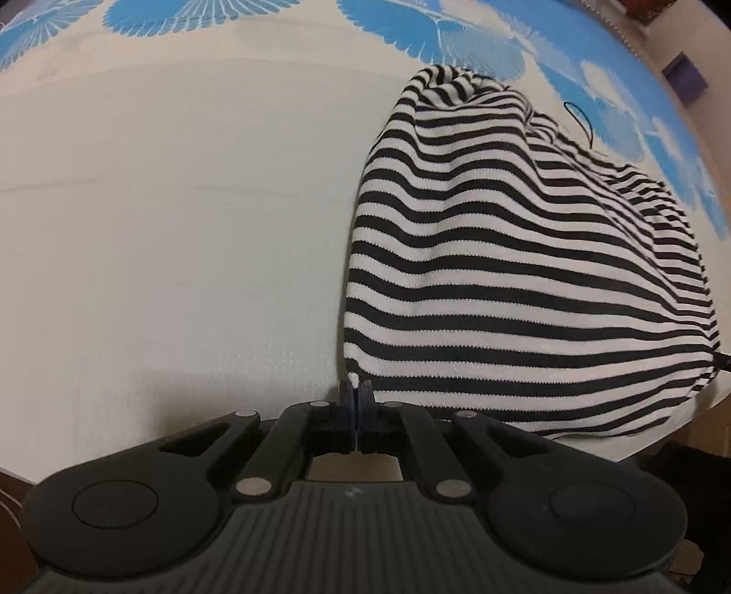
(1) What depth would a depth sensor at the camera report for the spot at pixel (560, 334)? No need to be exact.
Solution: It's about 0.17 m away.
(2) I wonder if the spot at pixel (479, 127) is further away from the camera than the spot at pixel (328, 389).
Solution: yes
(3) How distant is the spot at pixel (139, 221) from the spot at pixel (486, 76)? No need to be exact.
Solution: Estimated: 0.32 m.
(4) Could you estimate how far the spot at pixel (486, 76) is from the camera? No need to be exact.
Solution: The depth is 0.26 m.
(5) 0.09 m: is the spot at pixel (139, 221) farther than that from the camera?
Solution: yes
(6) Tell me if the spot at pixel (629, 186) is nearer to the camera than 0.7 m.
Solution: yes
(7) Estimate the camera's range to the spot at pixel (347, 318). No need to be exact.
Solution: 0.17 m from the camera.
